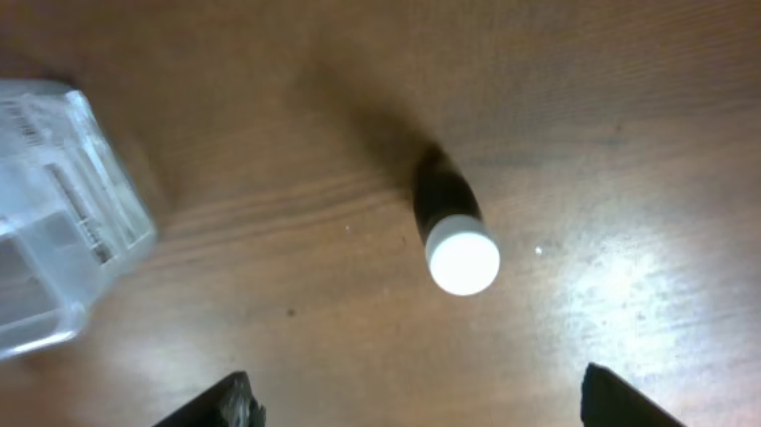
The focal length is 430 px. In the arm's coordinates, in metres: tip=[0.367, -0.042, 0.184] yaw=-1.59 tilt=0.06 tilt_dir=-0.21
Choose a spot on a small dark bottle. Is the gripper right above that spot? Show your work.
Small dark bottle: at (454, 238)
Where the gripper would land: (399, 181)
Gap right in the picture ≈ 0.022 m
Gap up in the picture ≈ 0.003 m
Picture right, in the arm's axes = (cos(yaw), sin(yaw)) = (cos(-1.59), sin(-1.59)) = (-0.019, -1.000)
Picture up, in the arm's axes = (-sin(yaw), cos(yaw)) = (1.000, -0.019)
Move = gap right × picture right + gap up × picture up = 0.022 × (-0.019, -1.000) + 0.003 × (1.000, -0.019) = (0.003, -0.022) m
Goal = tip + move = (0.367, -0.042) + (0.003, -0.022) = (0.370, -0.064) m
Length of the move = √(0.003² + (-0.022)²) = 0.022 m
Lined up (within 0.02 m)? 0.022 ≥ 0.02, so no
